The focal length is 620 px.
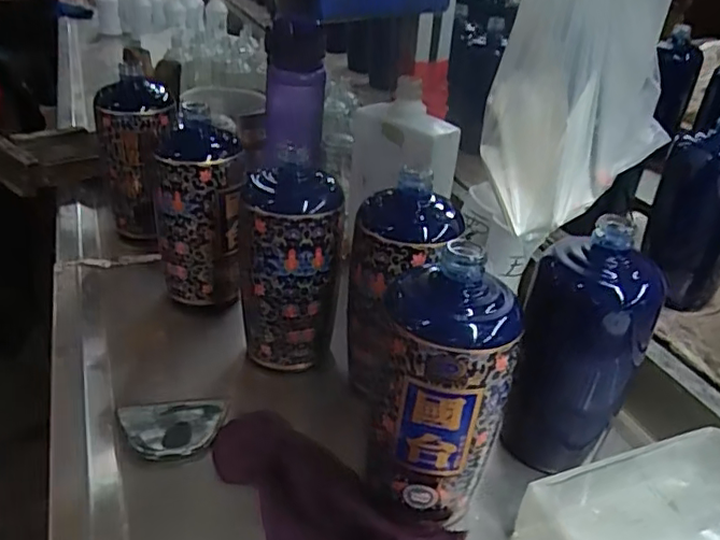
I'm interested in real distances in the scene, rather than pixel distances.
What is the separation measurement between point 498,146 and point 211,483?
12.54 inches

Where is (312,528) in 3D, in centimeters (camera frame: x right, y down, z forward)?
(-3.0, 16.2, 39.0)

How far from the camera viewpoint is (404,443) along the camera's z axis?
14.74 inches

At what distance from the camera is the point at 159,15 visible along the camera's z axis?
5.518ft

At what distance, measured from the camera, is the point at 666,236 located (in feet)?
2.008

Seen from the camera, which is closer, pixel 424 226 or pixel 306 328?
pixel 424 226

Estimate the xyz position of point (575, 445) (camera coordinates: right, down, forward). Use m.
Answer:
(0.163, 0.133, 0.471)

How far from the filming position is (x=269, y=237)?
1.555 feet

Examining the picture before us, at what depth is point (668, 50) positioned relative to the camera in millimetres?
924

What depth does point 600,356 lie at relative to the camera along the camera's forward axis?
1.413 ft

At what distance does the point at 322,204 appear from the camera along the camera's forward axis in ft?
1.564

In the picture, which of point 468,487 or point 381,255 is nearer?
point 468,487

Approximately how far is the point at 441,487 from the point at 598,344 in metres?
0.147

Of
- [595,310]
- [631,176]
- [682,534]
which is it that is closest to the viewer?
[682,534]

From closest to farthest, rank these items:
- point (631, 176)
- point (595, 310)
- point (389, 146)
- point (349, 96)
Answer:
point (595, 310)
point (389, 146)
point (631, 176)
point (349, 96)

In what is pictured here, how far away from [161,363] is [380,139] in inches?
12.31

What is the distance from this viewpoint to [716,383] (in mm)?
528

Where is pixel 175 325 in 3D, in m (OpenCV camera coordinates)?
(-0.181, 0.055, 0.614)

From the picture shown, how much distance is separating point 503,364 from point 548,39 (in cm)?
24.0

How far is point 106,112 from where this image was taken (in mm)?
636

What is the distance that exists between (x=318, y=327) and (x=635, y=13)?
1.101ft

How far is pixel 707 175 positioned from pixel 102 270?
2.003 ft
